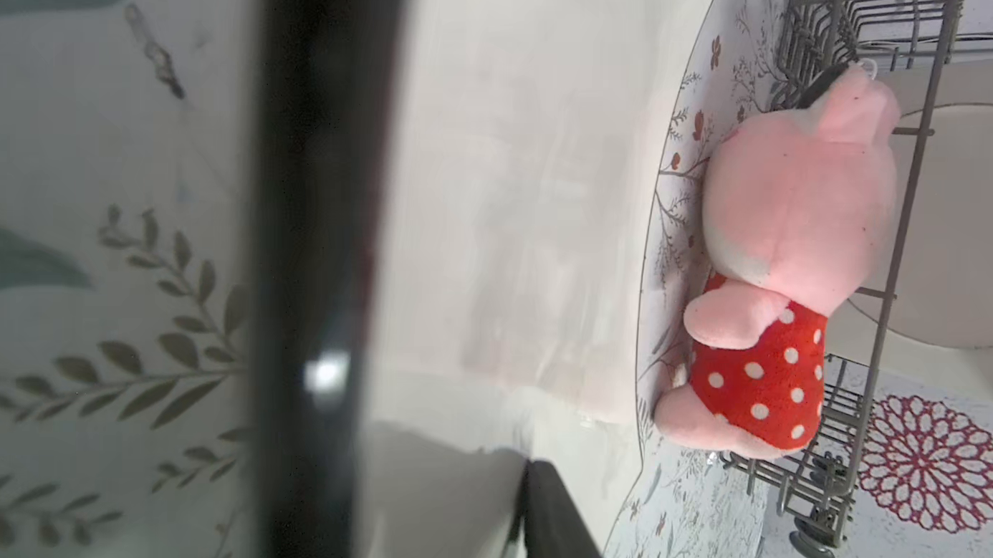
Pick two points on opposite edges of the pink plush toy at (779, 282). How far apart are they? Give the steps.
True size ≈ 17.6 cm
Edge pixels: (742, 455), (819, 98)
Size in the image = √((819 − 742)² + (455 − 98)²) = 365 px
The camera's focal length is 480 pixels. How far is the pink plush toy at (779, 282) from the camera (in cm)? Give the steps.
Distance from the camera = focal length × true size / size in the image = 480 × 17.6 / 365 = 23.1 cm
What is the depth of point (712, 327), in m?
0.239
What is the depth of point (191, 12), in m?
0.081
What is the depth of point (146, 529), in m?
0.089
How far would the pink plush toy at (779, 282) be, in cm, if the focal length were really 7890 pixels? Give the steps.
Distance from the camera = focal length × true size / size in the image = 7890 × 17.6 / 365 = 380.4 cm
